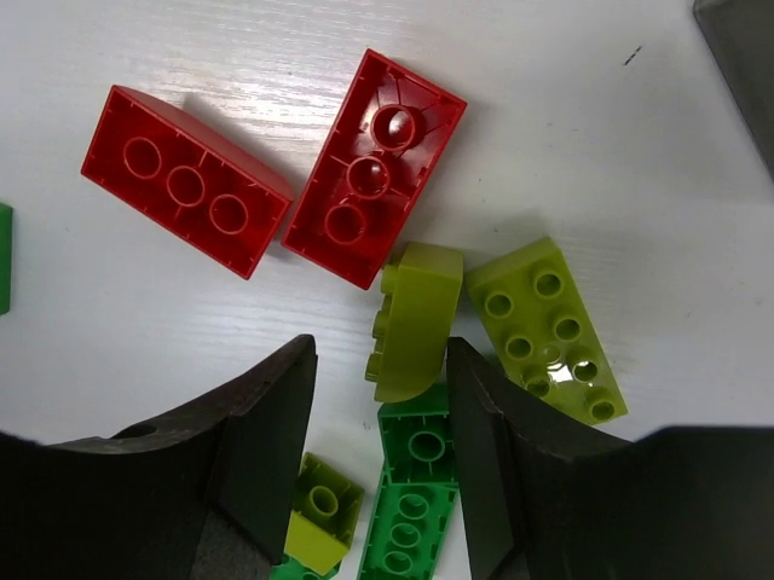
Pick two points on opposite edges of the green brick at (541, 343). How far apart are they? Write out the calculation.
Actual size ≈ 3.1 cm
Opposite edges: (501, 361), (591, 323)
Size in pixels = √((591 − 501)² + (361 − 323)²) = 98 px
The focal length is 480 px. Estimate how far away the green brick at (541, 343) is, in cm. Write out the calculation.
Distance = focal length × actual size ÷ size in pixels = 480 × 3.1 ÷ 98 = 15.2 cm
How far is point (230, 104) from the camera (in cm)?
16.0
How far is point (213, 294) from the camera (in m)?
0.184
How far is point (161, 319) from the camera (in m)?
0.191
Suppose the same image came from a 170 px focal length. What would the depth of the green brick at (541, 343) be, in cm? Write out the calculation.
Distance = focal length × actual size ÷ size in pixels = 170 × 3.1 ÷ 98 = 5.4 cm
